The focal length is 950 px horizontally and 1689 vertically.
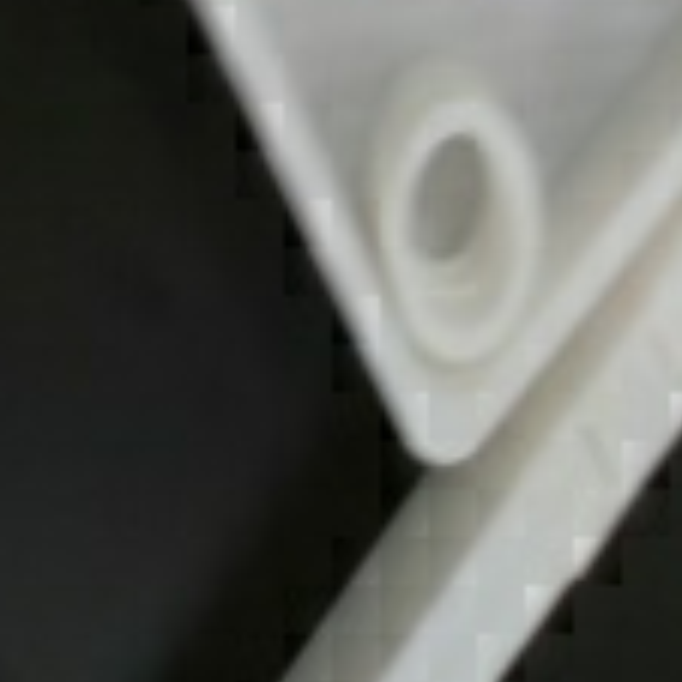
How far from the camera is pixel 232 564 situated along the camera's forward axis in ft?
0.796

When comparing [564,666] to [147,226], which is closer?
[147,226]

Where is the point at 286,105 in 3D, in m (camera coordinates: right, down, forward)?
(-0.011, -0.027, 0.194)

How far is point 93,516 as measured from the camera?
235 mm

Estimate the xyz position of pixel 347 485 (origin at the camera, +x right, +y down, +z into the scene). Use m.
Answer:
(0.002, 0.021, 0.243)

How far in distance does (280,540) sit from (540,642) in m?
0.075

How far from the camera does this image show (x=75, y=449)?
23.0cm

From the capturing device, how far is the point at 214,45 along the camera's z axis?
0.706 feet

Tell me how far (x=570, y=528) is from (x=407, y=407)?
1.77 inches

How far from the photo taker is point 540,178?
227 mm

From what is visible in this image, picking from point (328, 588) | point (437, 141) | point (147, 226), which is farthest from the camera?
point (328, 588)

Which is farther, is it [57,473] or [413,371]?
[57,473]

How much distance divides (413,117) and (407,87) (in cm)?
1.5

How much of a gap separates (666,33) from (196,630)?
0.143 metres

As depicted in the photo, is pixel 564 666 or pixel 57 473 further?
pixel 564 666

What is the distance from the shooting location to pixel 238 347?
231 millimetres

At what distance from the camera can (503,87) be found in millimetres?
222

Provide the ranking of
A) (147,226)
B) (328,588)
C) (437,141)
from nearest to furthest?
(437,141), (147,226), (328,588)

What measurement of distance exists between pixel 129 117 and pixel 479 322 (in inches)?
3.23

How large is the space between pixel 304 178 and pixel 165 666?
3.58 inches

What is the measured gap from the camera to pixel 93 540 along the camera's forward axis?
23.6 centimetres

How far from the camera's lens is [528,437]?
0.217 m

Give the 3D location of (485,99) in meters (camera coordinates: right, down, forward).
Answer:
(0.031, -0.029, 0.200)
